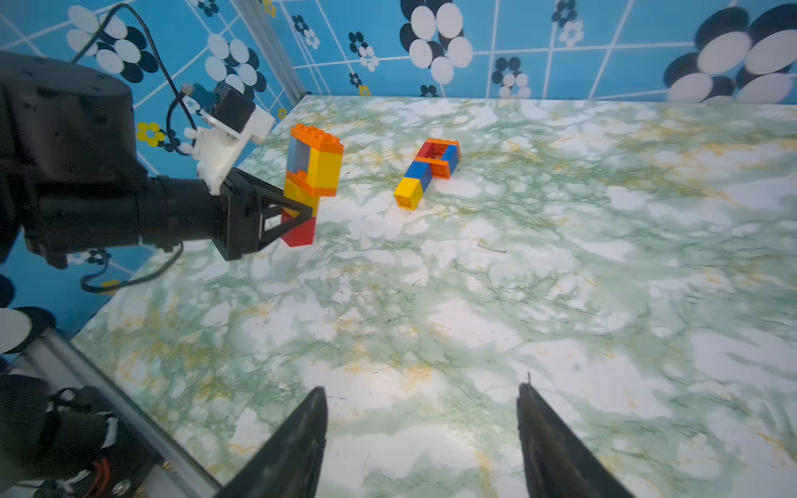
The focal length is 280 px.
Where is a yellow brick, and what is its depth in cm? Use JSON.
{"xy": [411, 189], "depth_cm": 45.3}
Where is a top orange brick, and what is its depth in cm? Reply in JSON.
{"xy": [325, 142], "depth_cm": 29.9}
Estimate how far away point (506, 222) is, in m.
0.415
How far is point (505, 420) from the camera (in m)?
0.283
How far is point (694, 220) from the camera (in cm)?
35.8
